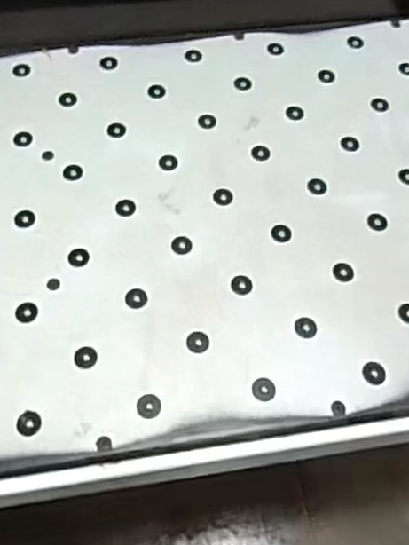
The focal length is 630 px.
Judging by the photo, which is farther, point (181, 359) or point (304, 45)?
point (304, 45)

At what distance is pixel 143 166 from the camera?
655 millimetres

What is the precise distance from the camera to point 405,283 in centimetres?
61.1

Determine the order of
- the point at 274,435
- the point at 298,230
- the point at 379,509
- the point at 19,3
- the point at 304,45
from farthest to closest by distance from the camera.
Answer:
the point at 379,509, the point at 19,3, the point at 304,45, the point at 298,230, the point at 274,435

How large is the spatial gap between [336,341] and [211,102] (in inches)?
11.85

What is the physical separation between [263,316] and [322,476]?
98.6cm

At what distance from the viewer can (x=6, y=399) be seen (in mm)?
544

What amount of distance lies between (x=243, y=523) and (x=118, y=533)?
27.6 centimetres

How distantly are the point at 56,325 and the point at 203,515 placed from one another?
3.366 feet

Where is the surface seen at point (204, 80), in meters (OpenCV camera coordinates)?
(0.000, -0.223, 0.713)

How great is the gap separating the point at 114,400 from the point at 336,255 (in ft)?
0.832

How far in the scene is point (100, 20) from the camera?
107.3 centimetres

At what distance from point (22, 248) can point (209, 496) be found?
1.032m

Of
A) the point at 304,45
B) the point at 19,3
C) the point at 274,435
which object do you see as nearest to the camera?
the point at 274,435

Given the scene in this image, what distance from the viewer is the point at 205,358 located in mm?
567

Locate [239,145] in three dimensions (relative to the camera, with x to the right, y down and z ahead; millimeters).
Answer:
(39, -138, 675)

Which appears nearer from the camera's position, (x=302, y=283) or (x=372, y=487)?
(x=302, y=283)

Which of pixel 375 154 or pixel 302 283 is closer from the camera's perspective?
pixel 302 283

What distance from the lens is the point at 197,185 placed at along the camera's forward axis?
0.649 meters

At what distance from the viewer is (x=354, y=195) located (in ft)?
2.151

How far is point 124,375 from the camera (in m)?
0.557

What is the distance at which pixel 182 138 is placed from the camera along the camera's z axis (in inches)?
26.51

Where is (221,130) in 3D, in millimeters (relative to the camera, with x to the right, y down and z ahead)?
(19, -156, 682)
